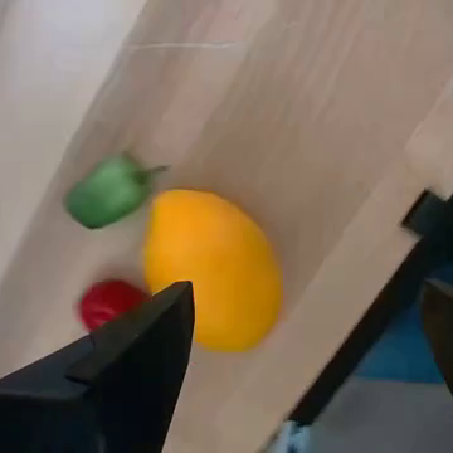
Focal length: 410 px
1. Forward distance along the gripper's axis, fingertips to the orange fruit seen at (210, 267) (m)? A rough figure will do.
0.04 metres
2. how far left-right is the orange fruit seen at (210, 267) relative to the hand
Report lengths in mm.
left 31 millimetres
